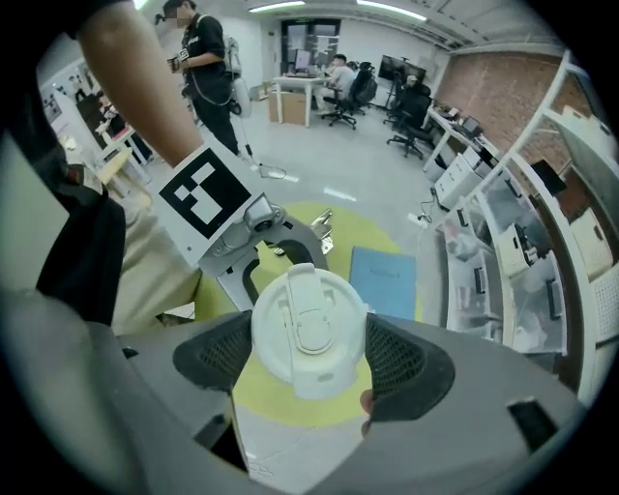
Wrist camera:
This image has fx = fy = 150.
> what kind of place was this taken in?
It looks like an indoor office or lab with desks, chairs and shelving.
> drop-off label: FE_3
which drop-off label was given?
The drop-off label is FE_3.
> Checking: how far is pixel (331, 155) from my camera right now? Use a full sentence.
The camera is separated from pixel (331, 155) by 172.4 cm.
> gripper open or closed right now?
The jaws are partly open, with a white lidded object between them.
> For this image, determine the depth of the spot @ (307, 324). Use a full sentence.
The camera is separated from the spot @ (307, 324) by 9.1 cm.
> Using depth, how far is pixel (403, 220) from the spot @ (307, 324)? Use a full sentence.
The 3D distance between pixel (403, 220) and the spot @ (307, 324) comes to 155.5 cm.
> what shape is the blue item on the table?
Flat and rectangular
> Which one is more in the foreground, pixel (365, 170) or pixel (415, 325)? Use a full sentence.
Depth-wise, of pixel (365, 170) and pixel (415, 325), the nearer is pixel (415, 325).
